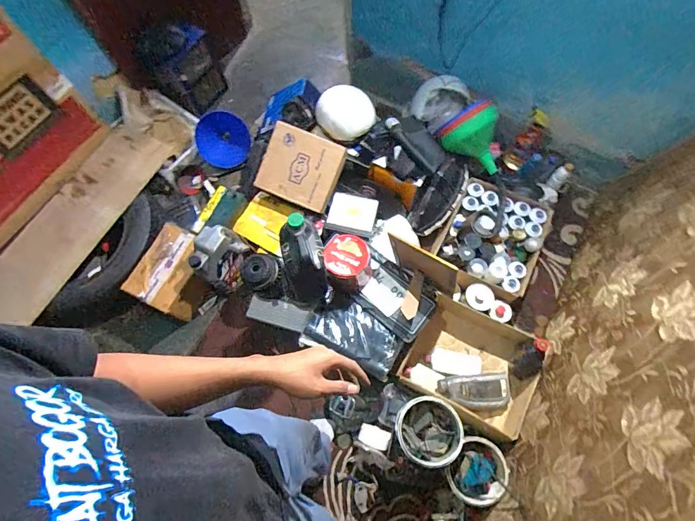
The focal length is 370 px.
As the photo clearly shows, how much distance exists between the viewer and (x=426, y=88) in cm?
152.5

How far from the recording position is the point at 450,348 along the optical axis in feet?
4.61

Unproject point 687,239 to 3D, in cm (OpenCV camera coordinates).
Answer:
(86.5, -5.2, 93.3)

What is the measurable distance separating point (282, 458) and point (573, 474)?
72.4 centimetres

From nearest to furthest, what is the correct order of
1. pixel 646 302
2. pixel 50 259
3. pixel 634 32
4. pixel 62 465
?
pixel 62 465 < pixel 646 302 < pixel 634 32 < pixel 50 259

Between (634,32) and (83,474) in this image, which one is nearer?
(83,474)

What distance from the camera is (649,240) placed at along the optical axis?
1.06 metres

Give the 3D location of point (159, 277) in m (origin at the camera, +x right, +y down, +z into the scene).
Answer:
(-0.706, 0.066, 1.381)

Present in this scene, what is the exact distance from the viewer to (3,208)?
1448 mm

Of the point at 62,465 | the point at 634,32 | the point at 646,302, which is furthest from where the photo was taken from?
the point at 634,32

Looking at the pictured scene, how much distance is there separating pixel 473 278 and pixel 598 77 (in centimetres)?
80.9

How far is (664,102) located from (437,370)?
3.904 ft

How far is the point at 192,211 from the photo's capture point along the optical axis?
66.35 inches

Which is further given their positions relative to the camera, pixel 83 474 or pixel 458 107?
pixel 458 107

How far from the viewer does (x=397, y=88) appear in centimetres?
174.4

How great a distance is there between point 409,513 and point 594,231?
3.919 feet

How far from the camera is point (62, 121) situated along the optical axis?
1433mm

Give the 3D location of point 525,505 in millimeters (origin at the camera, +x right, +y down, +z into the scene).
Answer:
(481, 664, 994)

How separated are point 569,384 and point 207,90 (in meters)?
2.00

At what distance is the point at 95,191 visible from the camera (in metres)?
1.53

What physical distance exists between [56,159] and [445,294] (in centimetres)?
164.2

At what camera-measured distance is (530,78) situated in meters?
1.36

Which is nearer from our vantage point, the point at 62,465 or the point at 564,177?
the point at 62,465
